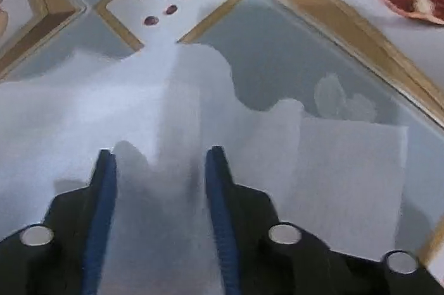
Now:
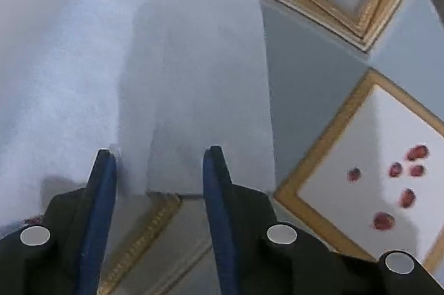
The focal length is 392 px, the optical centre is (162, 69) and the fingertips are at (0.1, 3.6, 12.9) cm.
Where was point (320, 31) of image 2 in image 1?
[434, 127]
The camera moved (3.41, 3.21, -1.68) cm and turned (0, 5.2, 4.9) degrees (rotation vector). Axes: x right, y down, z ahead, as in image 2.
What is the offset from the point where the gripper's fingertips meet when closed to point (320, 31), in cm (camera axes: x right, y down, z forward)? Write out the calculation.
Match in image 1: (434, 127)
Lens distortion: too large to triangulate
Estimated depth ≈ 16.2 cm
Right of the camera ≈ 6.9 cm
Down from the camera ≈ -1.7 cm
From the fingertips = (right, down, depth) - fingertips = (6.9, -1.7, 16.2) - (0.1, 3.6, 12.9) = (6.8, -5.3, 3.3) cm
Between the fingers? no
